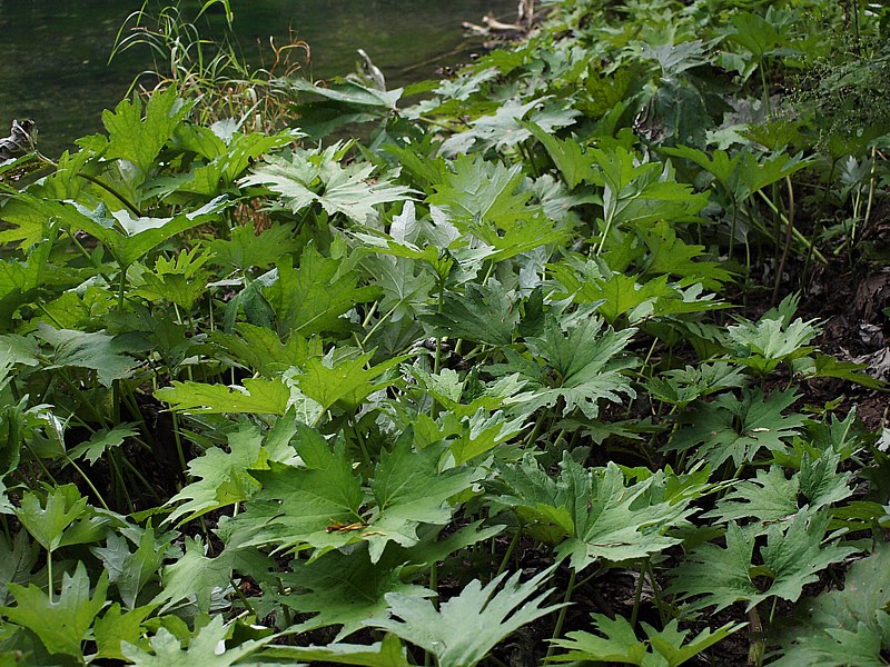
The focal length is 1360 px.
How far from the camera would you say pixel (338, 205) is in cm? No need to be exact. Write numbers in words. Two hundred seventy-five centimetres
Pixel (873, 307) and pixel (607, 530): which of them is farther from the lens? Pixel (873, 307)
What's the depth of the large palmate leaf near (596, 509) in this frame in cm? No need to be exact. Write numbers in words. Two hundred three centimetres
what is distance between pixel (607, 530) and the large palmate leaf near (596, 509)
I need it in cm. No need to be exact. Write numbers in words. Four centimetres
